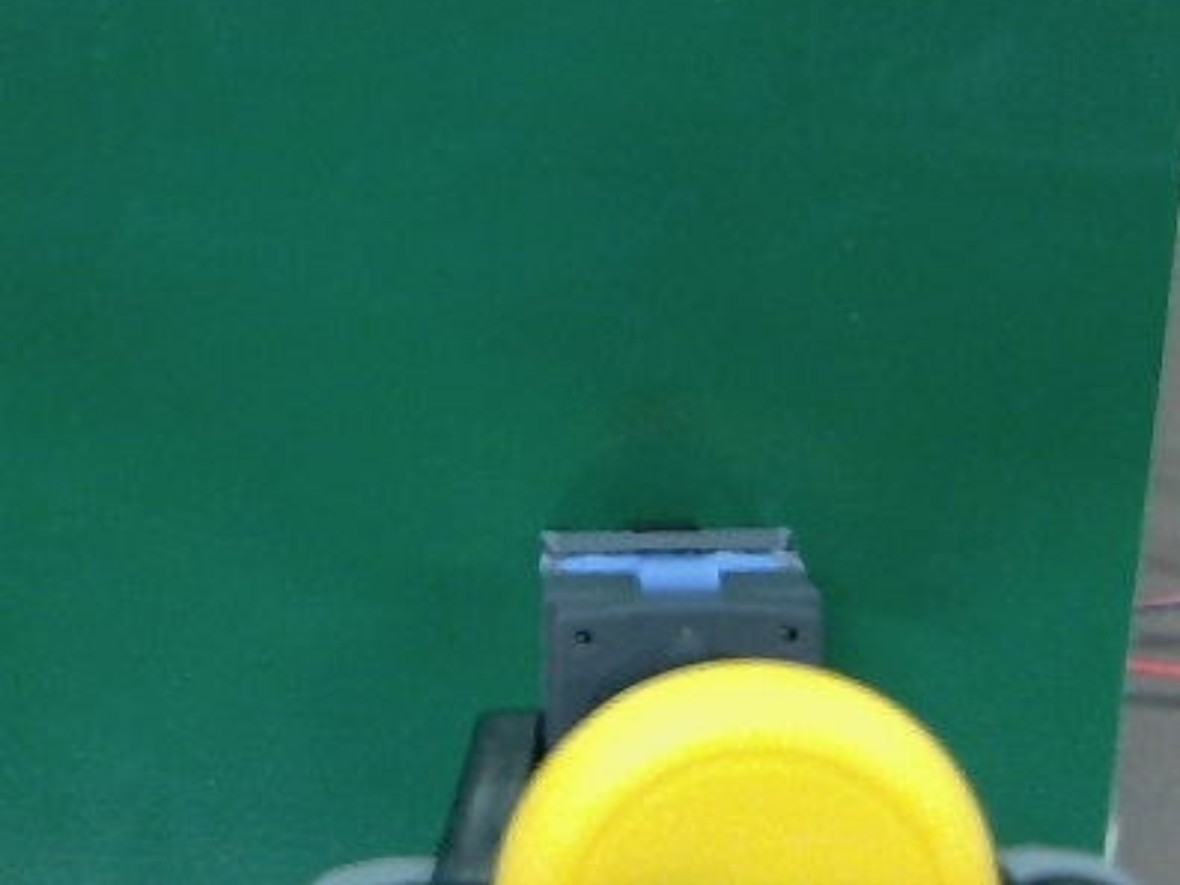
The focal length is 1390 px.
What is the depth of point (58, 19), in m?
0.167
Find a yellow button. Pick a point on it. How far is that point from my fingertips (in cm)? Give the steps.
Where the fingertips would meet: at (680, 791), depth ≈ 16.0 cm
Yellow button: at (746, 835), depth ≈ 11.4 cm
Ahead = object depth - fingertip depth = 11.4 - 16.0 = -4.6 cm
Right of the fingertips ≈ 0.2 cm
Down from the fingertips ≈ -1.3 cm
Straight-line distance = √(ahead² + right² + down²) = √((-4.6)² + 0.2² + (-1.3)²) = 4.8 cm
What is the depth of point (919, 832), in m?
0.114
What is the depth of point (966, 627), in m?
0.169
